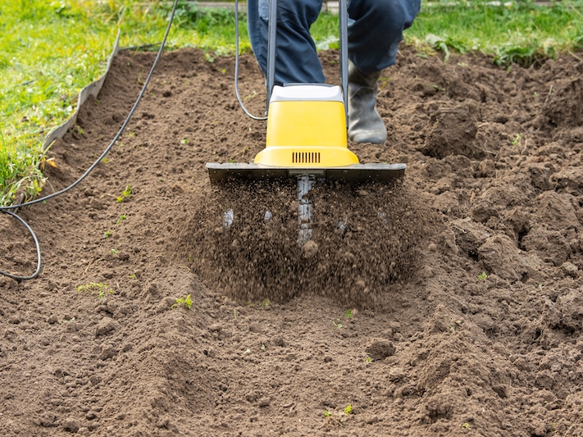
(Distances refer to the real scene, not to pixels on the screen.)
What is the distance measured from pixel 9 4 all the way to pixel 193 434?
582 cm

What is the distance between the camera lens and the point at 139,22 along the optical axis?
6.16 meters

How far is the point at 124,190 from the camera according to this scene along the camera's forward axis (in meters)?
4.06

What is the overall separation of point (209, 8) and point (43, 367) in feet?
15.2

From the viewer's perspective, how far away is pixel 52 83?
5.13 meters

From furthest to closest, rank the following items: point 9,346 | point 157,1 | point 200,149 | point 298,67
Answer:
point 157,1 → point 200,149 → point 298,67 → point 9,346

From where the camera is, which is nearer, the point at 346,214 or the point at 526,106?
the point at 346,214

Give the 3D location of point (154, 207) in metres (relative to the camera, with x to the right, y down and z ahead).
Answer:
(-0.75, -0.06, 3.81)

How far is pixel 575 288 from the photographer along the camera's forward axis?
3026 mm

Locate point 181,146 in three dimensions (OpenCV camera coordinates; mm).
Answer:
(-703, -462, 4428)

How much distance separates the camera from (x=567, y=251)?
3289mm

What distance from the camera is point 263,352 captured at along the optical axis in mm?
2747

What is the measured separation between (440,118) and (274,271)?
64.0 inches

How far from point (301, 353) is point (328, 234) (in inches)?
22.6

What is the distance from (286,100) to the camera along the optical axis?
297cm

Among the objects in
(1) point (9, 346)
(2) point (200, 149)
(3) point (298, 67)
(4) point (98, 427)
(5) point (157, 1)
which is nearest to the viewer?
(4) point (98, 427)

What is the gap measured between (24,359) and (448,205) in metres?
2.16

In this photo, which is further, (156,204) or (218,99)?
(218,99)

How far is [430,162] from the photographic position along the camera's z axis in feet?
13.1

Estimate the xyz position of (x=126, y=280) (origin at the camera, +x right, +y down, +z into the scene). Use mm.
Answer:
(-769, 291, 3232)

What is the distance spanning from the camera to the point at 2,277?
3.22 meters

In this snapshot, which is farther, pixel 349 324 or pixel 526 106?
pixel 526 106

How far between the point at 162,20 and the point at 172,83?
47.2 inches
